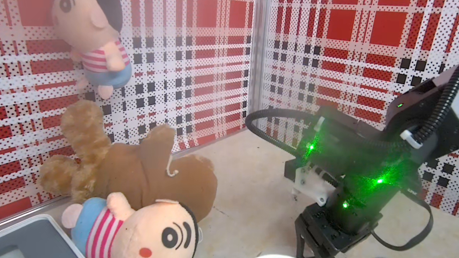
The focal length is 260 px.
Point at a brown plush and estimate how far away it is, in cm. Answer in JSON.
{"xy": [125, 169], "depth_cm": 41.2}
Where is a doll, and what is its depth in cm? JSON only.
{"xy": [87, 7], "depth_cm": 39.6}
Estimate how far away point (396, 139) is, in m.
0.276
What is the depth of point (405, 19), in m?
0.602
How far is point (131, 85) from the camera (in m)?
0.621
